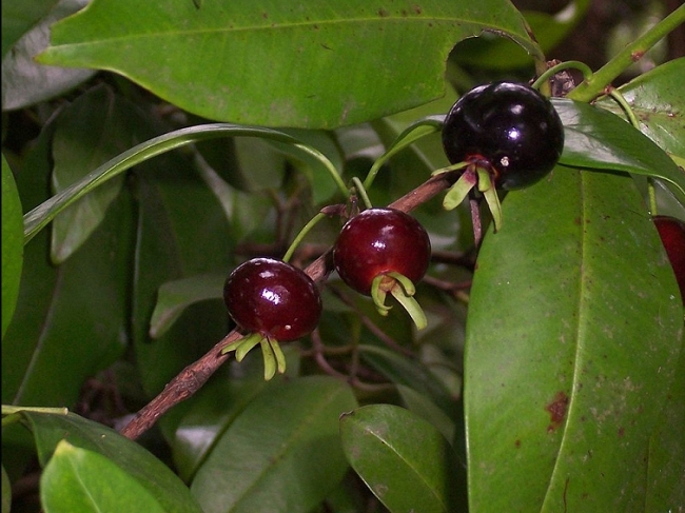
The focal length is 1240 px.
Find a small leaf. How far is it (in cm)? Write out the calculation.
Position in the image: (114, 455)
Edge pixels: (25, 413), (198, 506)
Apparent size = sqrt((198 - 25)^2 + (506 - 413)^2) = 196 px
True size ≈ 3.0 cm
Distance = focal length * true size / apparent size = 1240 * 3.0 / 196 = 19.0 cm
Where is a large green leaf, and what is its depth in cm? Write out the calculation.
Position in the image: (571, 350)
Edge pixels: (559, 508), (584, 173)
Apparent size = sqrt((584 - 559)^2 + (508 - 173)^2) = 336 px
True size ≈ 5.4 cm
Distance = focal length * true size / apparent size = 1240 * 5.4 / 336 = 19.9 cm
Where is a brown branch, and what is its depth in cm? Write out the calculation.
Position in the image: (216, 358)
Edge pixels: (124, 434), (444, 175)
Apparent size = sqrt((444 - 124)^2 + (434 - 175)^2) = 412 px
True size ≈ 6.7 cm
Distance = focal length * true size / apparent size = 1240 * 6.7 / 412 = 20.2 cm
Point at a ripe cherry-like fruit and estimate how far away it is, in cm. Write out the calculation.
Position in the image: (505, 133)
Edge pixels: (446, 117), (561, 149)
Apparent size = sqrt((561 - 446)^2 + (149 - 117)^2) = 119 px
True size ≈ 1.9 cm
Distance = focal length * true size / apparent size = 1240 * 1.9 / 119 = 19.8 cm
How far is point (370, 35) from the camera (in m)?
0.21
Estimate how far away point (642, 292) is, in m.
0.20
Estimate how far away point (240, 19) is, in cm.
19.8
